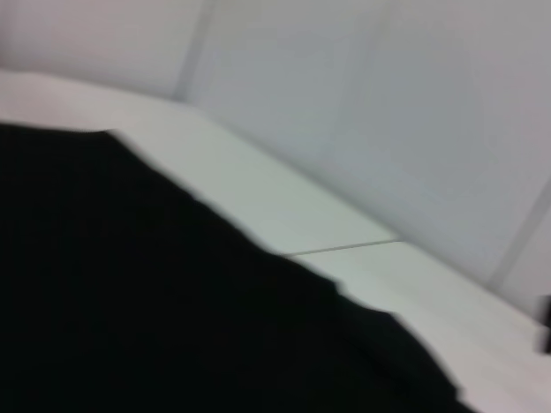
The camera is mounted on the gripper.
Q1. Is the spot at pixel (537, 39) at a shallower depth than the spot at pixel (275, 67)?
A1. Yes.

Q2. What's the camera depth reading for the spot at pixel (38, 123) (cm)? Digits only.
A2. 67.3

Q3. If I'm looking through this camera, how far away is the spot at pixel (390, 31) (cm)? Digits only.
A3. 93.8

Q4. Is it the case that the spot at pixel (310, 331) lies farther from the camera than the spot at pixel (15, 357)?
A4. Yes.

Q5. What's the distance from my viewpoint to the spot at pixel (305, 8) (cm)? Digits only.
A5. 102.8

